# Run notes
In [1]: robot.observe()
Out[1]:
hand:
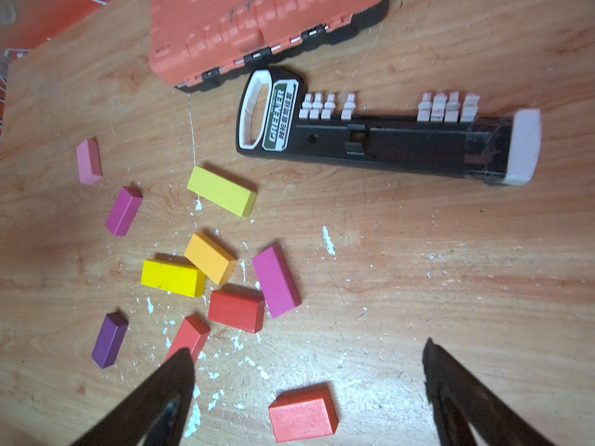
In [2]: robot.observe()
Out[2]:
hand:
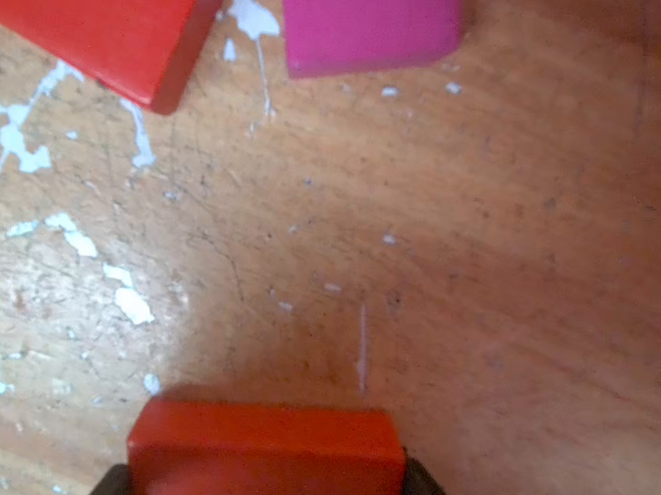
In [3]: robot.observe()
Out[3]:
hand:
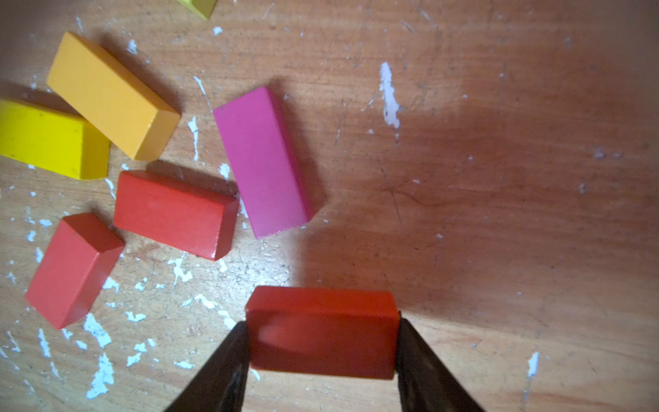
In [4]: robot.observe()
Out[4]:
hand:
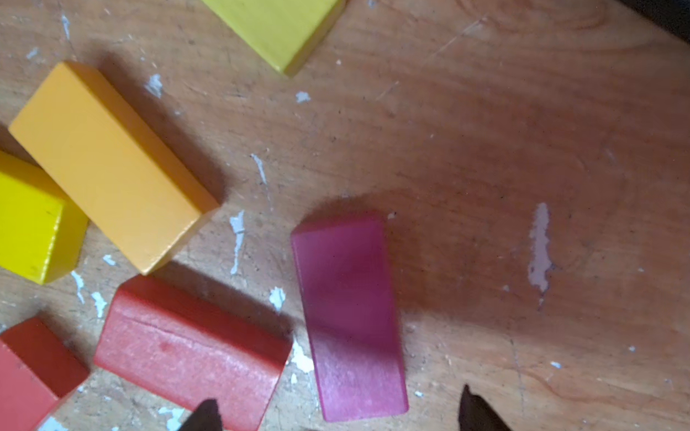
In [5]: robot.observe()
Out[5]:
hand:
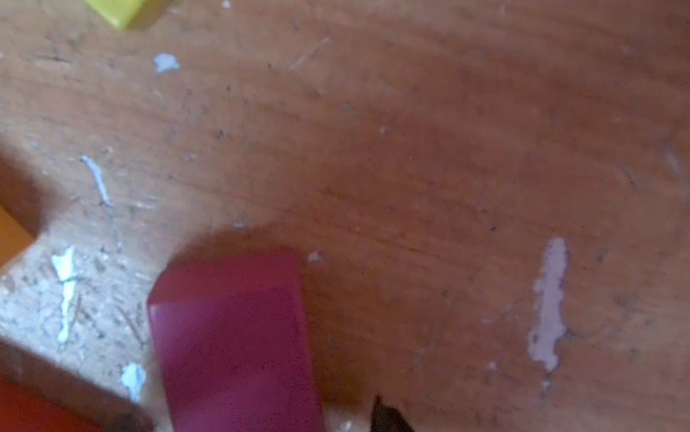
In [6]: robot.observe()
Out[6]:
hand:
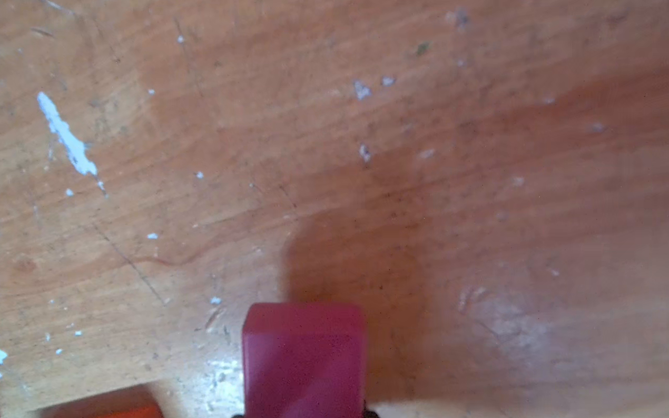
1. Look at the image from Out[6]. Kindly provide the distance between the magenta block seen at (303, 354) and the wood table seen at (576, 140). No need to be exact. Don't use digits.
three inches
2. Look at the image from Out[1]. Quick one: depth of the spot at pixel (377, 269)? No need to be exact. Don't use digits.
nine inches
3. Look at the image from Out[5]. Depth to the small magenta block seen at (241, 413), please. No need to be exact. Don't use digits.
three inches
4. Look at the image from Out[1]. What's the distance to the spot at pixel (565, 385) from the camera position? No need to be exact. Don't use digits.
six inches
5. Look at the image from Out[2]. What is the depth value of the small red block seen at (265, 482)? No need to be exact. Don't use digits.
three inches
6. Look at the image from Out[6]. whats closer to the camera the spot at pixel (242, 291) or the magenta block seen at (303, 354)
the magenta block seen at (303, 354)
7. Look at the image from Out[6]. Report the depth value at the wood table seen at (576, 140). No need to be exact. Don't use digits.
four inches
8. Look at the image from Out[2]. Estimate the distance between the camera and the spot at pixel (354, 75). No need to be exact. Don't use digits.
three inches
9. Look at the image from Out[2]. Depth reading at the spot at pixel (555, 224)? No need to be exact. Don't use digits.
four inches
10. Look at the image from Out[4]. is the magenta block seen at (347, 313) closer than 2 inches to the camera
no
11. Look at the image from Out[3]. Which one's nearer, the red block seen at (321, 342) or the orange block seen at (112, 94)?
the red block
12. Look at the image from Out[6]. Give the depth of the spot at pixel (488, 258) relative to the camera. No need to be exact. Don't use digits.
four inches
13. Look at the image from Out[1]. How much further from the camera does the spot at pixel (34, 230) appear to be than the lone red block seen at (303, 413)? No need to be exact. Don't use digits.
nine inches
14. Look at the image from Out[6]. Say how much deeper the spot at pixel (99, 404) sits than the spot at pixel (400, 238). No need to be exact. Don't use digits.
one inch
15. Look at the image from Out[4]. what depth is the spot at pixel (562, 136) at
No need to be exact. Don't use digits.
five inches
